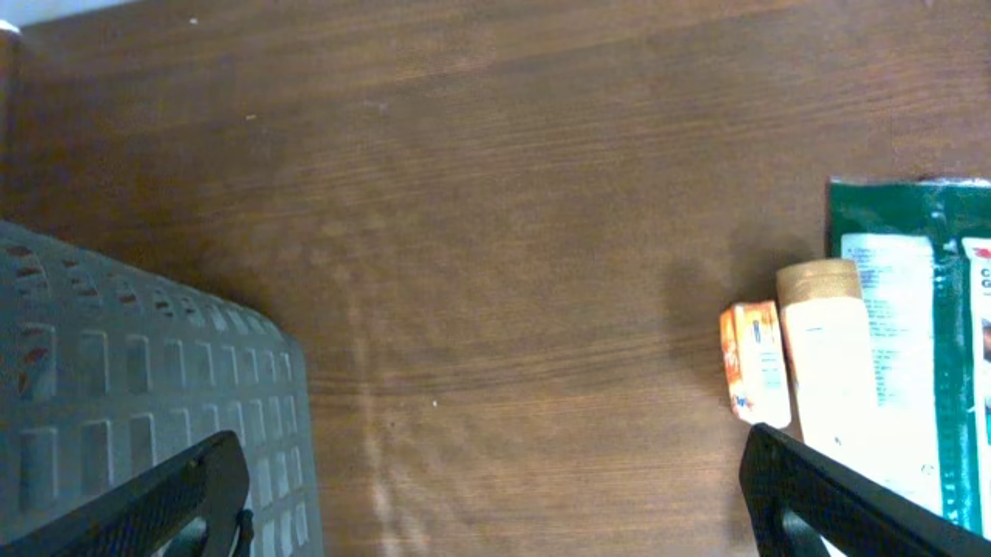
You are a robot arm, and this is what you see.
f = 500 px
Operator: Could the gripper sweep through the whole left half of the photo and hit the orange box at x=748, y=322?
Robot: No.
Operator: To push the orange box at x=748, y=322 off the nearer of the photo's left and right edges, which side of it do I poke, right or left?
Robot: Left.
Operator: Between saying the grey perforated basket at x=146, y=364 is on the photo's right and saying it is on the photo's left, which is accurate, the first or the second?
Robot: The second.
